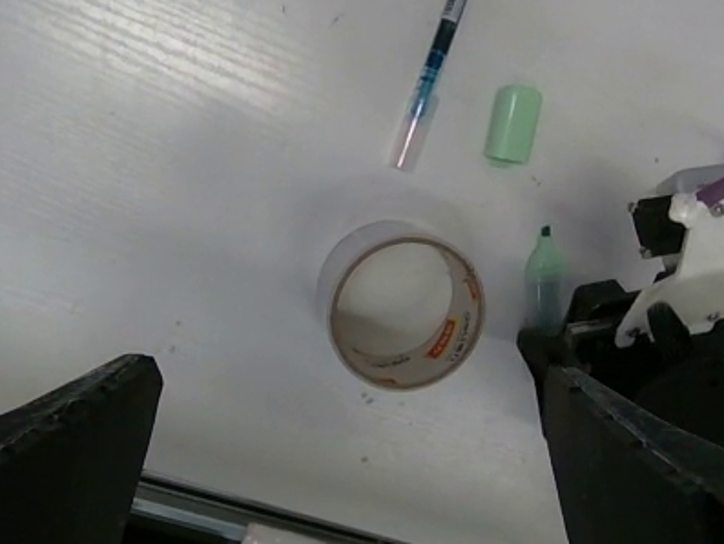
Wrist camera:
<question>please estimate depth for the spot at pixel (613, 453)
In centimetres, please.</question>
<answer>10.3</answer>
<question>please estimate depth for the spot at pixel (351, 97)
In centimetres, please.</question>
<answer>38.7</answer>
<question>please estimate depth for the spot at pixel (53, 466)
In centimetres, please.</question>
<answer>10.5</answer>
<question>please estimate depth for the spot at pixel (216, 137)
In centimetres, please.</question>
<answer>37.9</answer>
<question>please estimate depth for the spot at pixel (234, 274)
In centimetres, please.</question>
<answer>39.6</answer>
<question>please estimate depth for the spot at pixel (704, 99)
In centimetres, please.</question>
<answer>42.4</answer>
